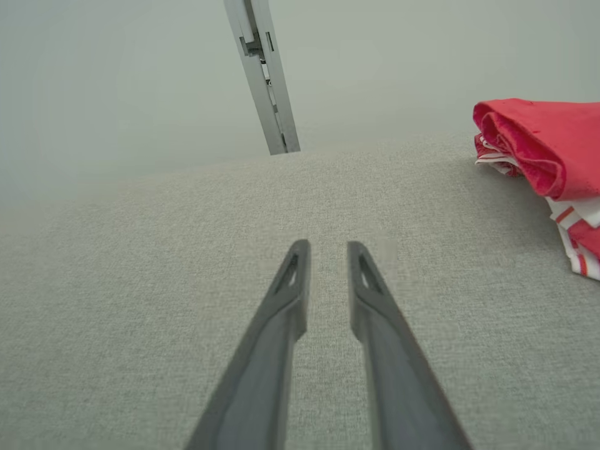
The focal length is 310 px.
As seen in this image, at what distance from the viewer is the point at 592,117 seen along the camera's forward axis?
209mm

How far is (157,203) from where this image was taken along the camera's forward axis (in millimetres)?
380

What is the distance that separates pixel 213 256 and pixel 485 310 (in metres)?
0.21

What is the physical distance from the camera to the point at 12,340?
0.827 feet

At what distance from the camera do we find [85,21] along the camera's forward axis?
0.62 meters

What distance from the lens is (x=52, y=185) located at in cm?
85.4

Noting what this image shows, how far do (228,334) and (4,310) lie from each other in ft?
0.78

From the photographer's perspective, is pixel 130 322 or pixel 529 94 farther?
pixel 529 94

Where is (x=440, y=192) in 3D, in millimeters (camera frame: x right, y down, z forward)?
(128, -30, 275)

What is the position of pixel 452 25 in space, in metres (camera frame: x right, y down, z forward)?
(0.297, -0.388, 0.574)

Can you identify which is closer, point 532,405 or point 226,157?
point 532,405

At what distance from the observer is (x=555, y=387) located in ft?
0.47

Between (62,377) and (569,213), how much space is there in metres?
0.36

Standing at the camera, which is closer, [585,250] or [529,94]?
[585,250]

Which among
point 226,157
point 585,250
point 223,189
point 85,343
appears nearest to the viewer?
point 585,250

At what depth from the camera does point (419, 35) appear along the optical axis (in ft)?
1.93

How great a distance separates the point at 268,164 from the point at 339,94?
348 millimetres

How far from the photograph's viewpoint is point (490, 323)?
17.3 centimetres

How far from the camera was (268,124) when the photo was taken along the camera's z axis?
720 millimetres

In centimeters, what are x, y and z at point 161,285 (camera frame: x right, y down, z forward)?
(-11.2, 5.0, 25.7)

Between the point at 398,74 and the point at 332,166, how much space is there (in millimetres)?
403

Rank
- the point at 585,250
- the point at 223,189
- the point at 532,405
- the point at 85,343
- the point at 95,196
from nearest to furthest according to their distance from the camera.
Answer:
the point at 532,405 → the point at 585,250 → the point at 85,343 → the point at 223,189 → the point at 95,196

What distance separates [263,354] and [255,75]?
0.69 metres
